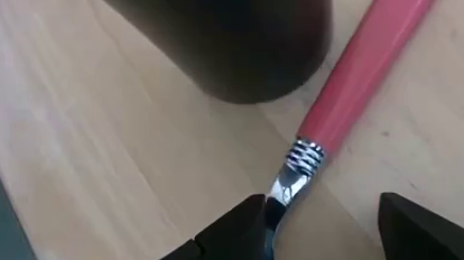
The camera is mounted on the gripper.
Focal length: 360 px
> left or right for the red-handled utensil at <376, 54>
Looks like right.
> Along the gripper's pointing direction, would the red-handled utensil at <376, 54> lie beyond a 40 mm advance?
No
